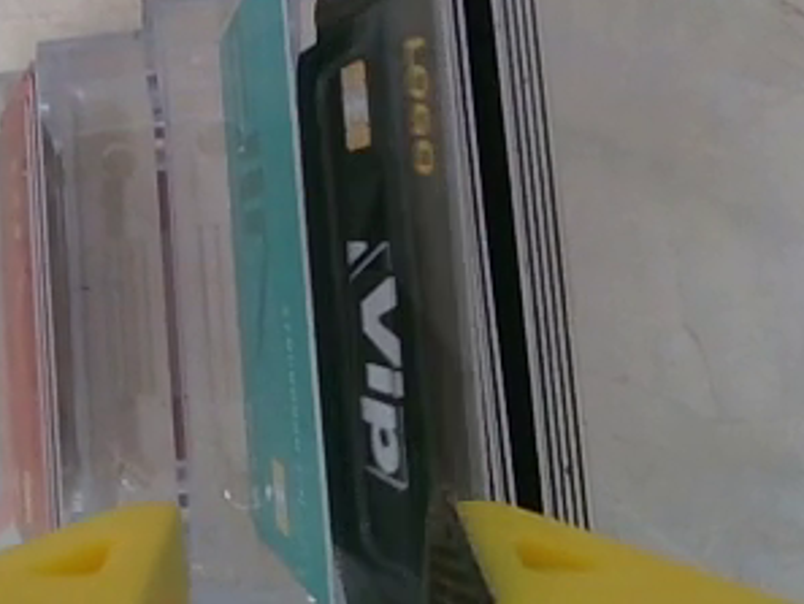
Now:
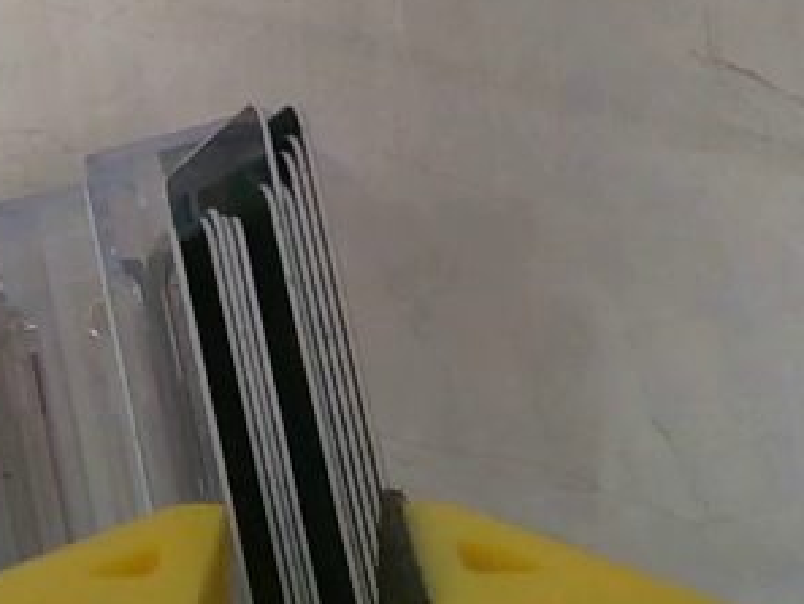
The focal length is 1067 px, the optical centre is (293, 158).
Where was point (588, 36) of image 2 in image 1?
out of view
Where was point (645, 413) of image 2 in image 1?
[679, 315]
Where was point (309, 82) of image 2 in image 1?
out of view
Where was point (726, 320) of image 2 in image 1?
[765, 240]
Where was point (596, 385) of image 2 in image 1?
[638, 285]
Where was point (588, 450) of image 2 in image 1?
[623, 344]
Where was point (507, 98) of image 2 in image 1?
[589, 13]
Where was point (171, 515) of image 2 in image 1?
on the gripper
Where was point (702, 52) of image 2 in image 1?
out of view
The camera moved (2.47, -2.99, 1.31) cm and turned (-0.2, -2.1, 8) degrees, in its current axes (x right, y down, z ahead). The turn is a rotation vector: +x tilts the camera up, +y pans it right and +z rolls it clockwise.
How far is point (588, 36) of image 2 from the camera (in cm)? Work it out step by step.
In image 1: out of view, so can't triangulate
Estimated depth ≈ 21.6 cm
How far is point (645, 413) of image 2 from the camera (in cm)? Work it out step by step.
In image 1: (679, 315)
Lens distortion: small
With the camera's turn undone = (679, 315) rotated by (0.2, 2.1, -8) degrees = (742, 255)
Shift in y = 255 - 413 = -158 px
Pixels from centre = 255 - 158 = 97 px
Depth = (focal length × move down - pixels from centre × move ahead) / shift = (1067 × (-2.99) - 97 × 1.31) / (-158) = (-3190.33 - 127.07) / (-158) = -3317.4 / (-158) = 21.0 cm
